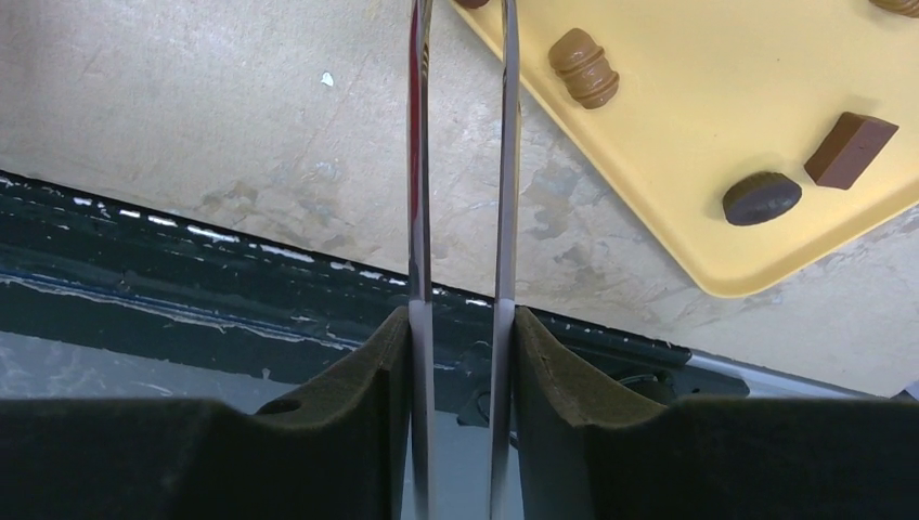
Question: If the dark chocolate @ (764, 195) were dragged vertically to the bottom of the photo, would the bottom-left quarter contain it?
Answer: No.

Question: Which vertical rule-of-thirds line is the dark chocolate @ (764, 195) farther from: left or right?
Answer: Left.

